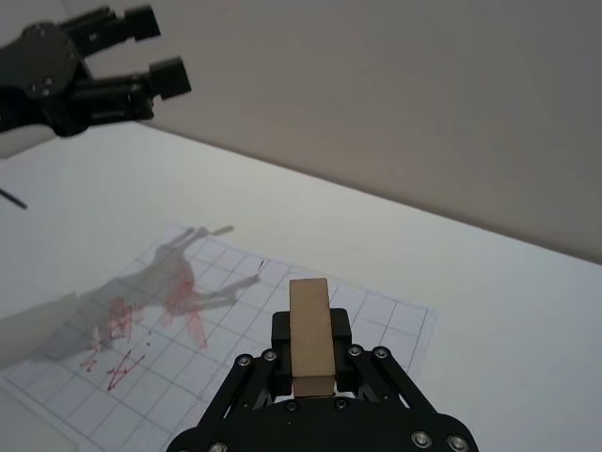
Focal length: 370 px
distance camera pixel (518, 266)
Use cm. About 33.1 centimetres
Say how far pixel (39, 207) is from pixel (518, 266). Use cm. About 54.5 centimetres
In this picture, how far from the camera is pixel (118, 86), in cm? About 19.6 centimetres
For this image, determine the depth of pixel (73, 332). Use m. About 0.328 metres
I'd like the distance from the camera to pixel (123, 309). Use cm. About 33.8 centimetres
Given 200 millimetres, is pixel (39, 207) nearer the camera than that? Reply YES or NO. NO
